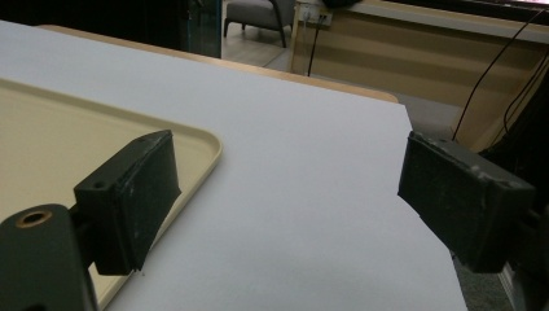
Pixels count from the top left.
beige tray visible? yes
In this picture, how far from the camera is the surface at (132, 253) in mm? approximately 74 mm
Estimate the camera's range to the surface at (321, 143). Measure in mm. approximately 311 mm
